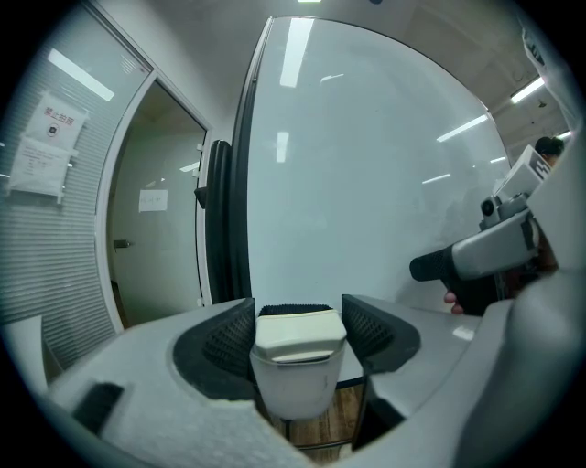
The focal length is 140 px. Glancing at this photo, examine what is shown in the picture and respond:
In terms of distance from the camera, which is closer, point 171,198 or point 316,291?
point 316,291

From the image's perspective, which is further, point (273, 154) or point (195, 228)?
point (195, 228)

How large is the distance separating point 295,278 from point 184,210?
1536 mm

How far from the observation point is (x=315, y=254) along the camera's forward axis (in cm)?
13.5

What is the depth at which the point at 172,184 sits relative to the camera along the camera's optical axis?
3.317 ft

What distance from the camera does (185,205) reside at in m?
1.168

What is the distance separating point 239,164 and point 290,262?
0.366 feet

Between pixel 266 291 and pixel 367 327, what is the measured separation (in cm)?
9.7

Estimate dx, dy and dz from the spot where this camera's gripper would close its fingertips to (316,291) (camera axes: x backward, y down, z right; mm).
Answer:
(-25, 7, 14)

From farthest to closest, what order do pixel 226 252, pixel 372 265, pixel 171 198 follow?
pixel 171 198 → pixel 372 265 → pixel 226 252

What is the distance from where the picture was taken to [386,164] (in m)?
0.139

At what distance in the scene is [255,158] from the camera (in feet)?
0.425

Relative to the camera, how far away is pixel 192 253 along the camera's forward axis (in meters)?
1.255

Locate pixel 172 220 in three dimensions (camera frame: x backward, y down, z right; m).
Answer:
(-1.053, -0.117, -1.157)

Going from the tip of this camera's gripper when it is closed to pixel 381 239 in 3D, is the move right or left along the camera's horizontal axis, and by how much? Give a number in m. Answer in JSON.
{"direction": "right", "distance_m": 0.088}

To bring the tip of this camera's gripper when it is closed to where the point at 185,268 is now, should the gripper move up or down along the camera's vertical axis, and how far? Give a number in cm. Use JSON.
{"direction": "down", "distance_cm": 30.6}

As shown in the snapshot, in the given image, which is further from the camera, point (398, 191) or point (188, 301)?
point (188, 301)

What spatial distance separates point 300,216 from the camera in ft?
0.437

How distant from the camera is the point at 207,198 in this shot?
0.375ft

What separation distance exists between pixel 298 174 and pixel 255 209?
0.181 ft

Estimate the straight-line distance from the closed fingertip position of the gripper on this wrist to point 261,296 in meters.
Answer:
0.048

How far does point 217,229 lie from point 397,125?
26.5cm

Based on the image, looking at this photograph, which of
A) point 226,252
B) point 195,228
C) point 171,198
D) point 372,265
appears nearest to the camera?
point 226,252

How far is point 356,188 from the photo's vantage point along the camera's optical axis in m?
0.137

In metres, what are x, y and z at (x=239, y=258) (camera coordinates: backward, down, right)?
(-0.124, 0.024, -0.052)

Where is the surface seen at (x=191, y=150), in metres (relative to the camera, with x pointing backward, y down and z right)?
(-1.136, -0.883, -1.097)

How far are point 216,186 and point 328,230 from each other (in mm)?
115
